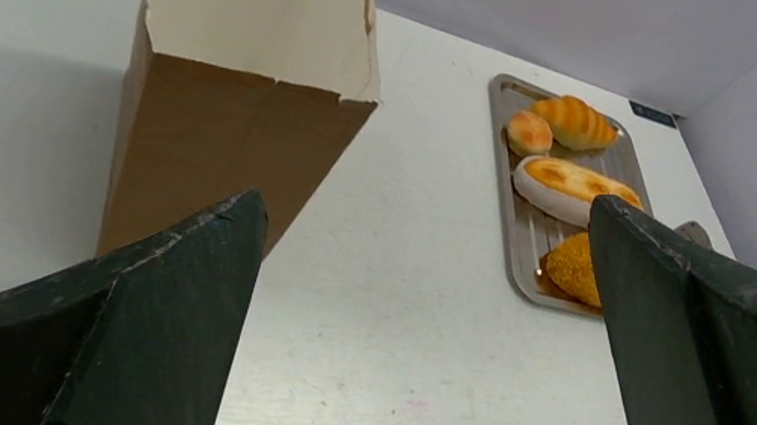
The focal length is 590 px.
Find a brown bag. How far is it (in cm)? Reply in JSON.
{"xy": [251, 89], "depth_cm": 28.5}
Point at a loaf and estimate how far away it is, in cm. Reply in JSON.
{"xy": [579, 127], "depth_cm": 81.7}
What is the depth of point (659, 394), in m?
0.100
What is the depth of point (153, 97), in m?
0.278
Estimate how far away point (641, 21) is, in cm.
88.8
